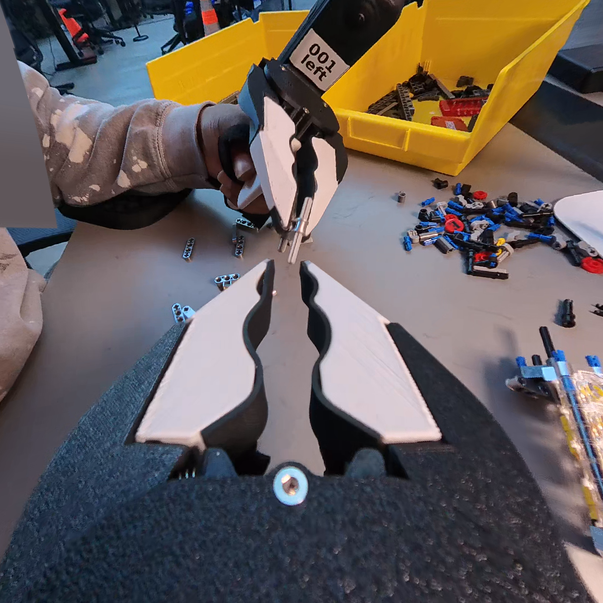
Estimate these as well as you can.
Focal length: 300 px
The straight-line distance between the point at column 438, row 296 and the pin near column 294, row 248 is 5.7 inches.
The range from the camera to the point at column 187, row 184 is 12.7 inches.
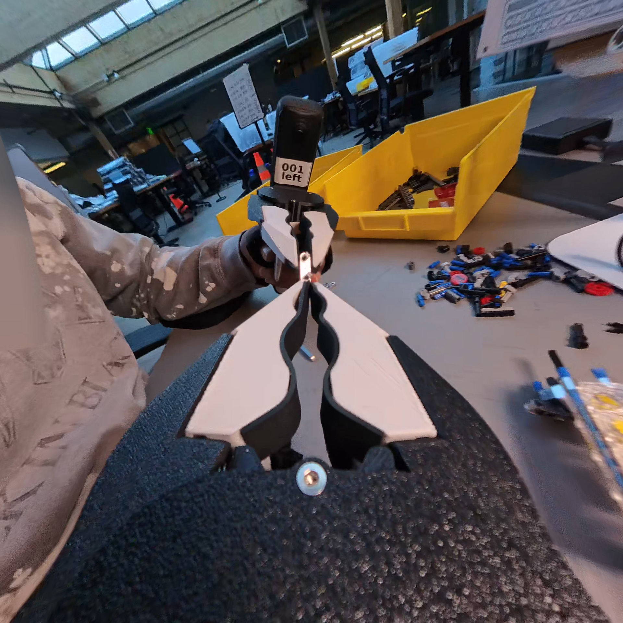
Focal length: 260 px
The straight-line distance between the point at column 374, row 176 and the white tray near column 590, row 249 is 13.7 inches.
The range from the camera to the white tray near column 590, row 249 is 10.0 inches.
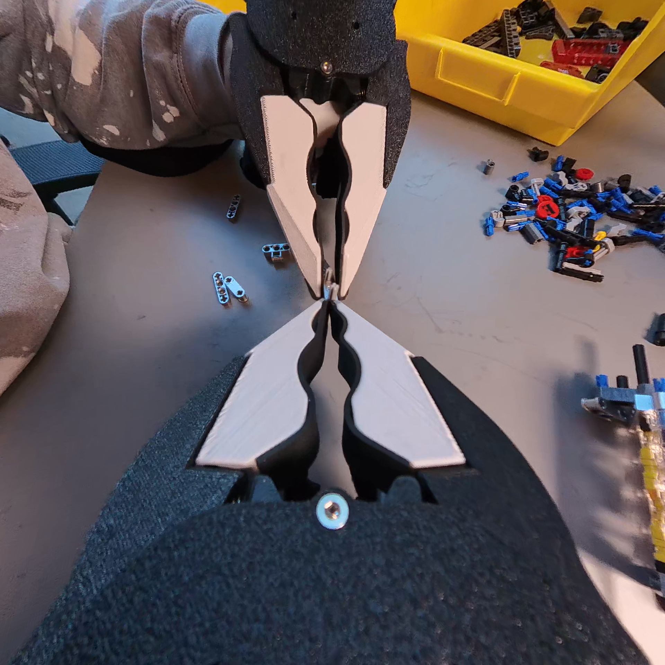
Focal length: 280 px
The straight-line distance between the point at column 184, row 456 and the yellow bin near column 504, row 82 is 14.0 inches.
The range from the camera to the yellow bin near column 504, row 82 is 9.6 inches.
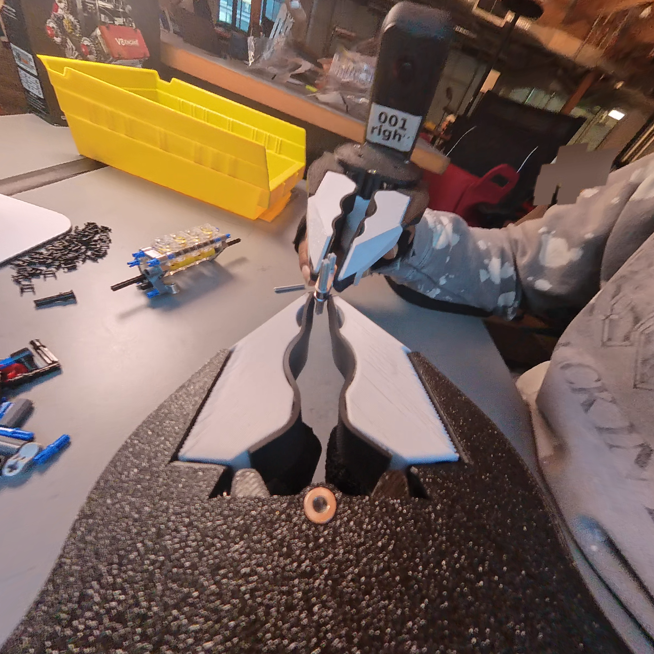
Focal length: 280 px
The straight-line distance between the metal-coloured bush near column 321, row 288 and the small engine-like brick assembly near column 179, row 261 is 7.1 inches.
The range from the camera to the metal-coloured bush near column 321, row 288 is 5.7 inches.
